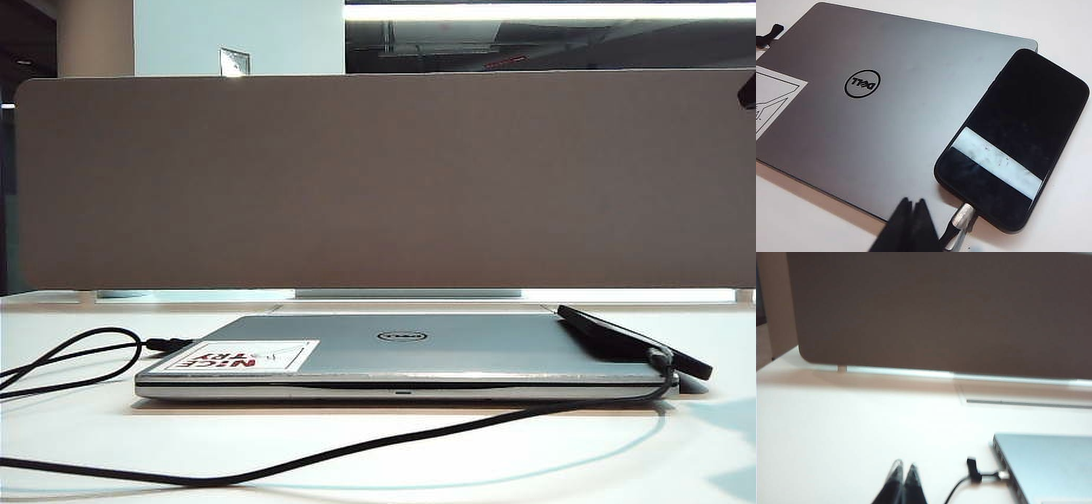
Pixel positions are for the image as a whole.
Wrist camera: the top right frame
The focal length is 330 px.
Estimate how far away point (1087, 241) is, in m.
0.24
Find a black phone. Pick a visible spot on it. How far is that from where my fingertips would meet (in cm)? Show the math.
Where the fingertips would meet: at (915, 213), depth ≈ 9.6 cm
Black phone: at (1015, 133), depth ≈ 28.1 cm
Forward = object depth - fingertip depth = 28.1 - 9.6 = 18.5 cm
Right of the fingertips ≈ 6.7 cm
Down from the fingertips ≈ 0.4 cm
Total distance = √(forward² + right² + down²) = √(18.5² + 6.7² + 0.4²) = 19.7 cm
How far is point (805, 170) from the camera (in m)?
0.30
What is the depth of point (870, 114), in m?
0.33
